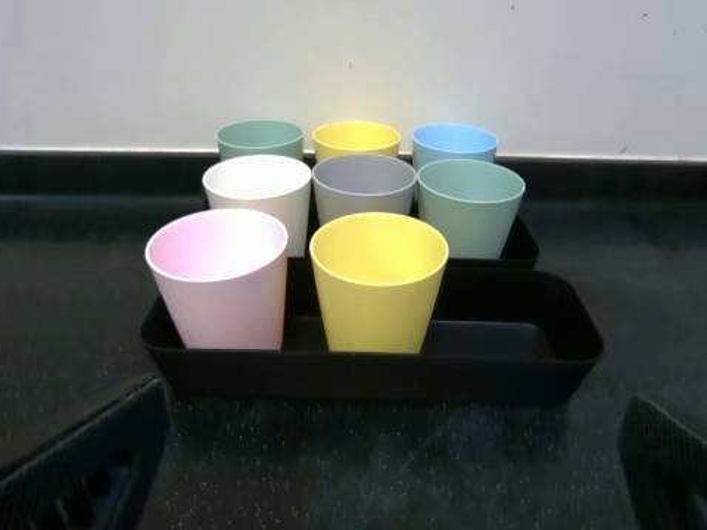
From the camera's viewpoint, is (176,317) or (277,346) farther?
(277,346)

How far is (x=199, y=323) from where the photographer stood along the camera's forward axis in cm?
25.2

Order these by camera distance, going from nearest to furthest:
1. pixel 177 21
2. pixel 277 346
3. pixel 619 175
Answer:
pixel 277 346, pixel 177 21, pixel 619 175

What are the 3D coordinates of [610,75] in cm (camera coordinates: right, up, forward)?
(24.5, 18.1, 44.5)

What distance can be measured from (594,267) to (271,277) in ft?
0.954

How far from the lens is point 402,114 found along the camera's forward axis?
0.460 meters

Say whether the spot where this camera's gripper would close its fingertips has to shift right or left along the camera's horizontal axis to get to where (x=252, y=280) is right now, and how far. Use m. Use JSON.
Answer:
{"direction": "left", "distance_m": 0.054}

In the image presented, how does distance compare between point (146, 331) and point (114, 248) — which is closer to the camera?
point (146, 331)

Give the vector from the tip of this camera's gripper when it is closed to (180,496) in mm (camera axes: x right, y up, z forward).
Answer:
(-87, -76, 136)

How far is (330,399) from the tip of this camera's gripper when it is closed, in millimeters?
192

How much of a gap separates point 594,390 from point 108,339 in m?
0.316

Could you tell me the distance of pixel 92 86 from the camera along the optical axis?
17.61 inches

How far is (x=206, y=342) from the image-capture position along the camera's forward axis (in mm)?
262

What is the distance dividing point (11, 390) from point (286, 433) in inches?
6.66

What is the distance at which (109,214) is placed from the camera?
0.468 metres

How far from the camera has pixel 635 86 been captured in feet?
1.476

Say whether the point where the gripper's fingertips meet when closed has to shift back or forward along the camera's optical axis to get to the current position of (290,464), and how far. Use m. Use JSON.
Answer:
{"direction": "forward", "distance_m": 0.151}

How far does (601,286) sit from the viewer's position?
38.0 cm

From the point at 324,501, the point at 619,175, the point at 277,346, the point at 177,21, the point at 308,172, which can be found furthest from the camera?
the point at 619,175

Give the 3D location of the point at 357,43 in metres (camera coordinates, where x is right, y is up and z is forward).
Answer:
(0.004, 0.198, 0.426)

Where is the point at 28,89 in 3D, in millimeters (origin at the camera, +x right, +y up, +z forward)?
(-301, 164, 449)

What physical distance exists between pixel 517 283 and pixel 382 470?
15.2cm

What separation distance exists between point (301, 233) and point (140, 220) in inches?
7.69

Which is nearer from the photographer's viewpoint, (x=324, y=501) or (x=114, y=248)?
(x=324, y=501)

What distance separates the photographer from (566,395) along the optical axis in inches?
10.56

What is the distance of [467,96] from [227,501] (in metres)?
0.392

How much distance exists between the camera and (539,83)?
44.7 centimetres
